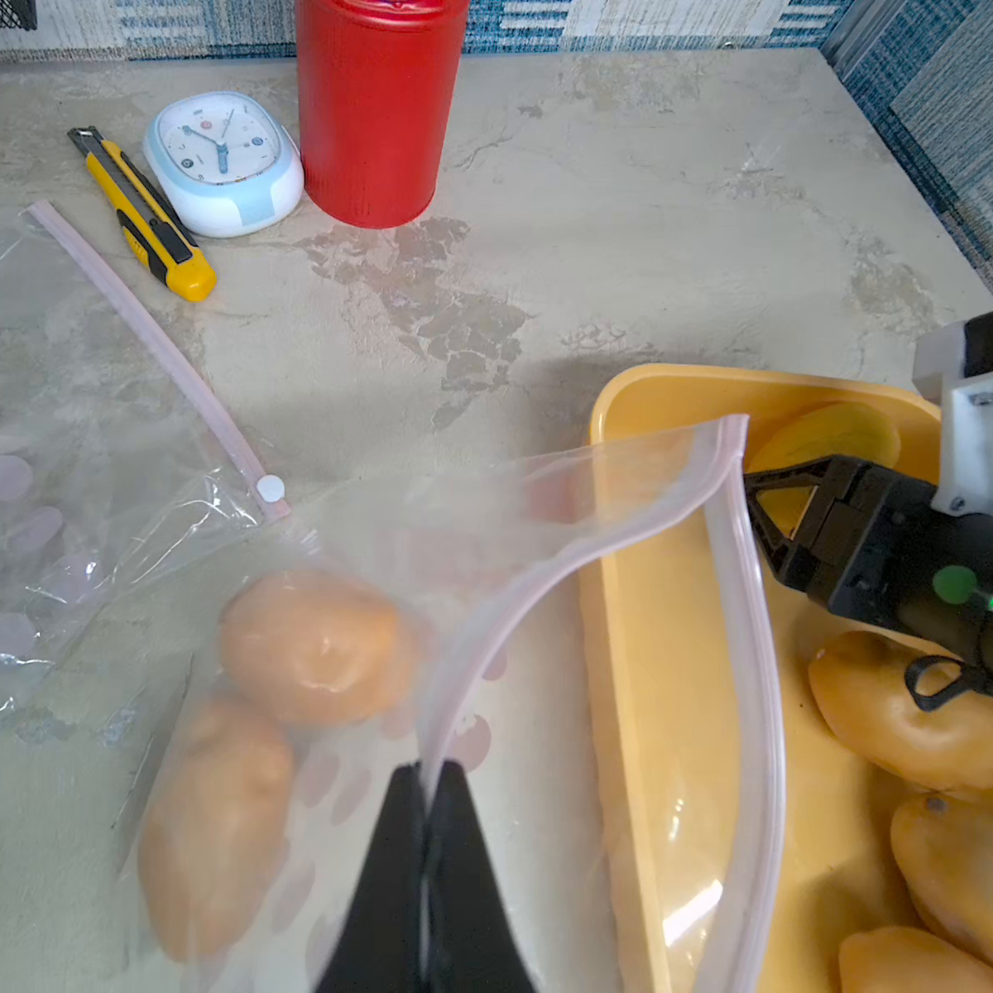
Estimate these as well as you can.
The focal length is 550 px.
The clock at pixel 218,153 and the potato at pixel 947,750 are 533 millimeters apart.
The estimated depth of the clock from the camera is 385 millimeters.
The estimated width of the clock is 96 millimeters.
